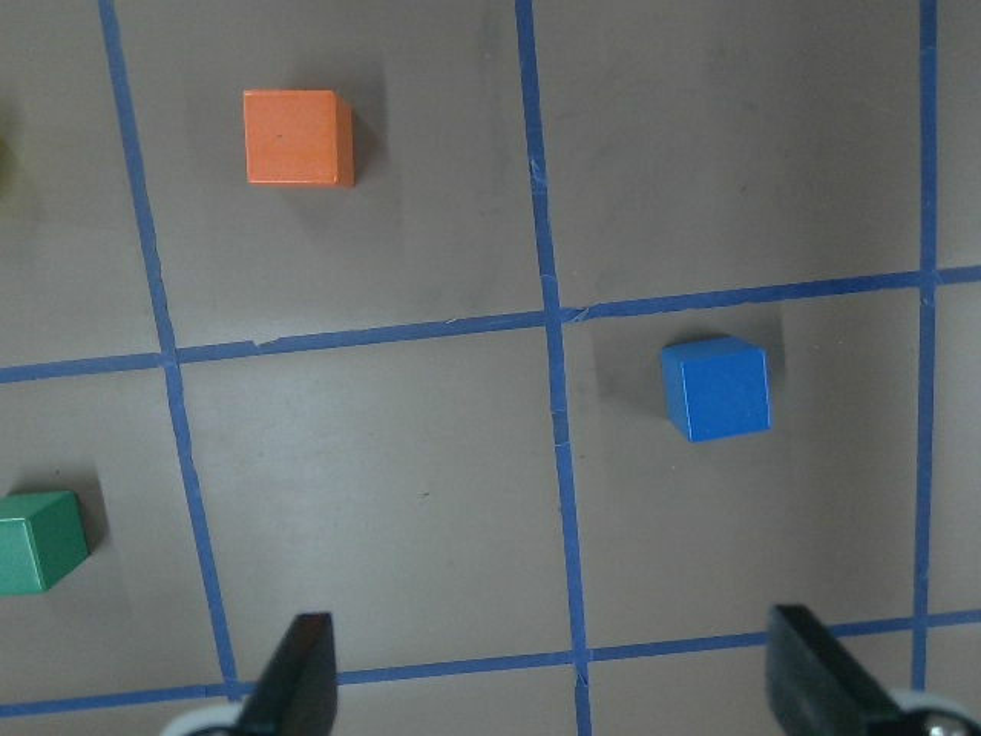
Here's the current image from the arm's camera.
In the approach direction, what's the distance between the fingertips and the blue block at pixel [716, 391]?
25.3 centimetres
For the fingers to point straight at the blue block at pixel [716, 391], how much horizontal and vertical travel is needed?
right: 11.5 centimetres, up: 1.6 centimetres
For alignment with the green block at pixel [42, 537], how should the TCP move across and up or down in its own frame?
left: 28.8 centimetres, down: 7.6 centimetres
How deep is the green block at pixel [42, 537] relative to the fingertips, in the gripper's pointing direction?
26.6 centimetres
